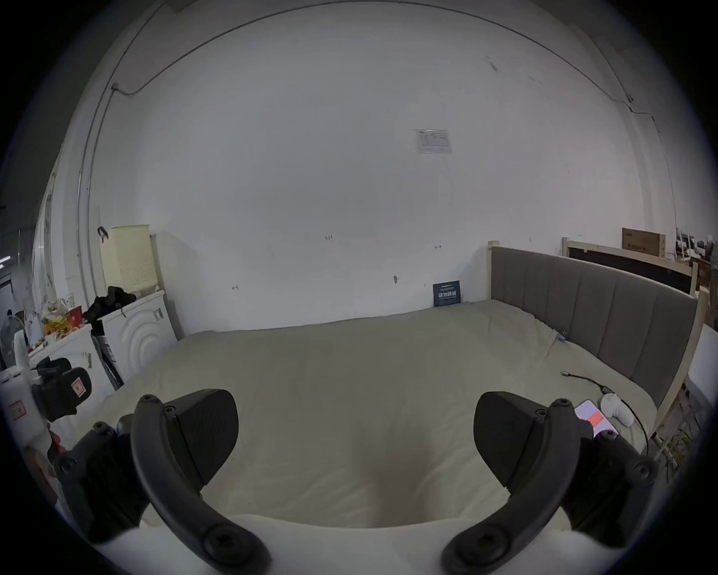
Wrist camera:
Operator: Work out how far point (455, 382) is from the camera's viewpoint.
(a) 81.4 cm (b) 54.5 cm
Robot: (b)
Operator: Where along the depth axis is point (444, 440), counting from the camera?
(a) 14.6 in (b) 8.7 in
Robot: (a)
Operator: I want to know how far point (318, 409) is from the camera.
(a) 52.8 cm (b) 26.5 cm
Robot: (a)
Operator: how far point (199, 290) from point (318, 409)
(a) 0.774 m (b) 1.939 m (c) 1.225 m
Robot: (c)
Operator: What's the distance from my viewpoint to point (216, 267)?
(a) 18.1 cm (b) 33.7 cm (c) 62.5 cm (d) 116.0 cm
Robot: (d)
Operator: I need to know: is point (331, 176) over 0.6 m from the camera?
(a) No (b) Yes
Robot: (b)
